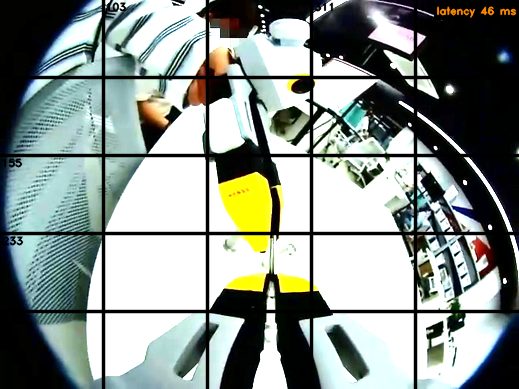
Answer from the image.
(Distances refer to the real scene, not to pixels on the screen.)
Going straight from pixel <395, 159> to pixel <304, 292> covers 6.295 metres.
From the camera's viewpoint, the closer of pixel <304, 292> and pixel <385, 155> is pixel <304, 292>.
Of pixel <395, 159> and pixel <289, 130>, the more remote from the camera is pixel <395, 159>.
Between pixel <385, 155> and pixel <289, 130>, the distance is 2.700 metres.
